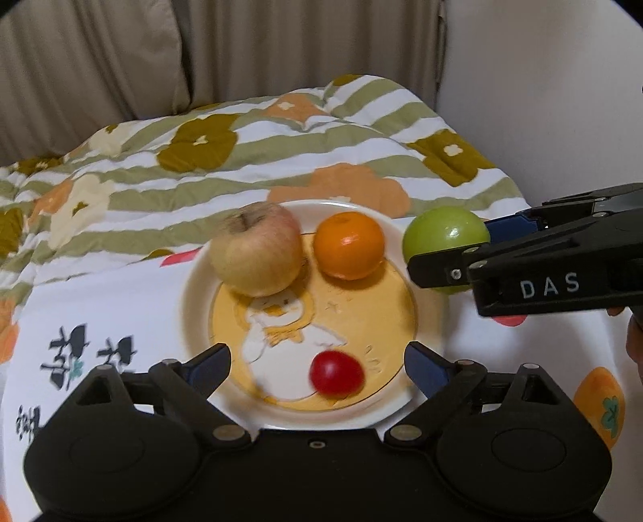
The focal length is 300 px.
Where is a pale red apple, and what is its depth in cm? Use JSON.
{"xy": [257, 249], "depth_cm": 19.7}
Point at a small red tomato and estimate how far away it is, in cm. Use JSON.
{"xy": [337, 372], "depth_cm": 17.6}
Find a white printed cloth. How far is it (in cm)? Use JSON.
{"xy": [100, 305], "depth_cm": 24.3}
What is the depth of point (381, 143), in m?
0.67
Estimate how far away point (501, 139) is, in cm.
80.7
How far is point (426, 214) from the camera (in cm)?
16.6
